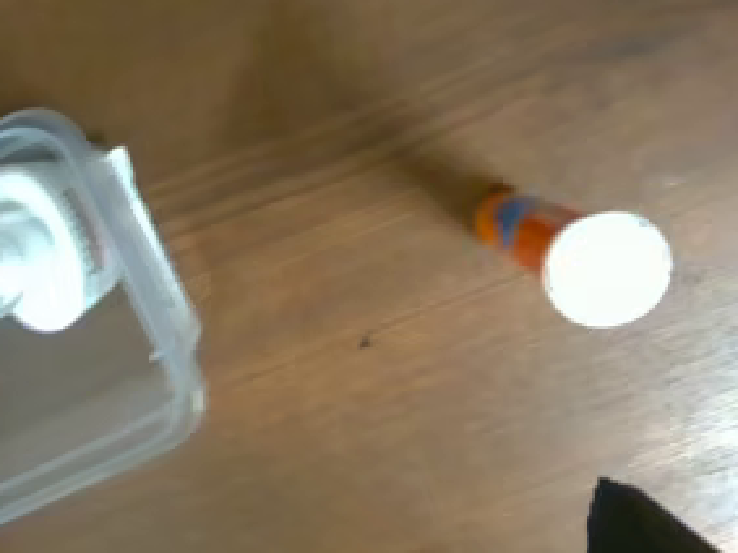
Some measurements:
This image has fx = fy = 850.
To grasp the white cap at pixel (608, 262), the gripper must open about 3.7 centimeters.
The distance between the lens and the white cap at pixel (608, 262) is 25.1 centimeters.
